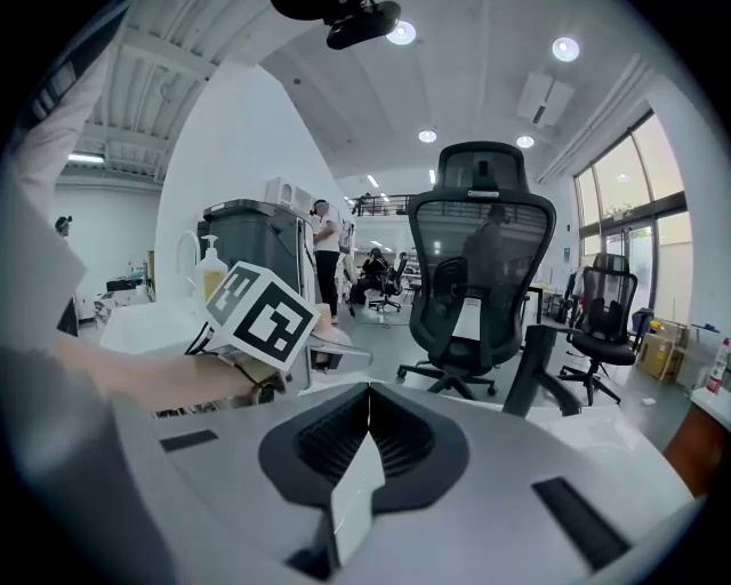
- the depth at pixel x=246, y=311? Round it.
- 0.11 metres.
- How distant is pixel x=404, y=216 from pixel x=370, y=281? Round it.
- 3.48 metres.
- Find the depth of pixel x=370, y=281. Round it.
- 3.37 metres.
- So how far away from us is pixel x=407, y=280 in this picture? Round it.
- 4.53 metres.
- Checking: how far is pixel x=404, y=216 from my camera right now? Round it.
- 5.54 metres.
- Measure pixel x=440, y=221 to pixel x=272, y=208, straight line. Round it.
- 0.83 metres.
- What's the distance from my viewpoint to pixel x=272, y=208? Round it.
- 0.80 metres.
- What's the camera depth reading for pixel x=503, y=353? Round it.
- 0.55 metres.
